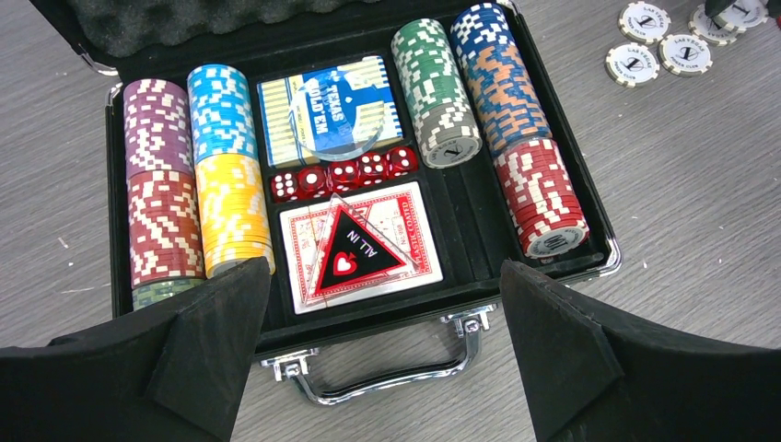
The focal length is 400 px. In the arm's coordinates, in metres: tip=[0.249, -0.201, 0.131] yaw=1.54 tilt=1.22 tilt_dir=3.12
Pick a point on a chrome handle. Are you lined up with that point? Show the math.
Chrome handle: pixel (470, 321)
Going straight down, the gripper lands at: (387, 301)
Error right in the image ≈ 0.046 m
Error up in the image ≈ -0.010 m
Image right, in the arm's axes = (cos(yaw), sin(yaw)) = (cos(1.54), sin(1.54)) = (0.031, 1.000)
Image up, in the arm's axes = (-sin(yaw), cos(yaw)) = (-1.000, 0.031)
Move = error right × image right + error up × image up = 0.046 × (0.031, 1.000) + (-0.010) × (-1.000, 0.031) = (0.011, 0.046) m
Goal = tip + move = (0.249, -0.201) + (0.011, 0.046) = (0.260, -0.155) m
Distance to move = √(0.011² + 0.046²) = 0.047 m
Lined up (within 0.02 m)? 0.047 ≥ 0.02, so no
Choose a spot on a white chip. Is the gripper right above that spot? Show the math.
White chip: pixel (630, 60)
Going straight down, the gripper lands at: (387, 301)
Error right in the image ≈ 0.185 m
Error up in the image ≈ 0.188 m
Image right, in the arm's axes = (cos(yaw), sin(yaw)) = (cos(1.54), sin(1.54)) = (0.031, 1.000)
Image up, in the arm's axes = (-sin(yaw), cos(yaw)) = (-1.000, 0.031)
Move = error right × image right + error up × image up = 0.185 × (0.031, 1.000) + 0.188 × (-1.000, 0.031) = (-0.182, 0.191) m
Goal = tip + move = (0.249, -0.201) + (-0.182, 0.191) = (0.067, -0.010) m
Distance to move = √((-0.182)² + 0.191²) = 0.264 m
Lined up (within 0.02 m)? 0.264 ≥ 0.02, so no
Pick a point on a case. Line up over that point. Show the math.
Case: pixel (310, 41)
Going straight down, the gripper lands at: (387, 301)
Error right in the image ≈ -0.052 m
Error up in the image ≈ 0.174 m
Image right, in the arm's axes = (cos(yaw), sin(yaw)) = (cos(1.54), sin(1.54)) = (0.031, 1.000)
Image up, in the arm's axes = (-sin(yaw), cos(yaw)) = (-1.000, 0.031)
Move = error right × image right + error up × image up = -0.052 × (0.031, 1.000) + 0.174 × (-1.000, 0.031) = (-0.176, -0.047) m
Goal = tip + move = (0.249, -0.201) + (-0.176, -0.047) = (0.073, -0.248) m
Distance to move = √((-0.176)² + (-0.047)²) = 0.182 m
Already lined up (within 0.02 m)? 0.182 ≥ 0.02, so no
